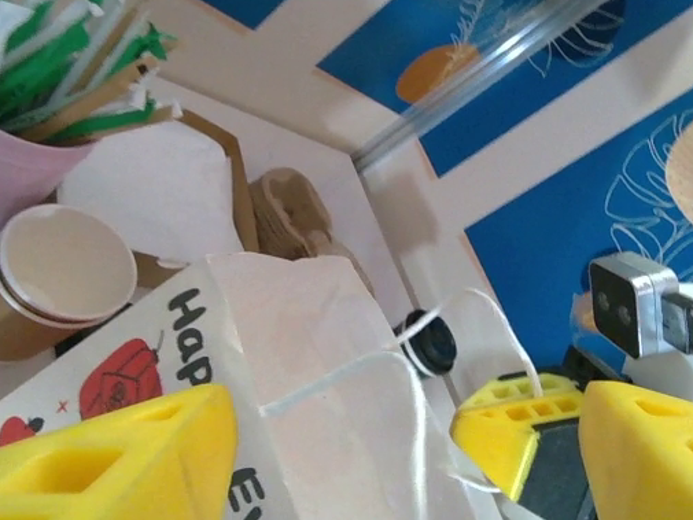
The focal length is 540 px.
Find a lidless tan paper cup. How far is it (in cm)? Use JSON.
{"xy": [58, 275], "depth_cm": 34.8}
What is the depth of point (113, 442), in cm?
7.2
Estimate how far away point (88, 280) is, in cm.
36.3
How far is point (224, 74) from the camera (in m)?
0.77
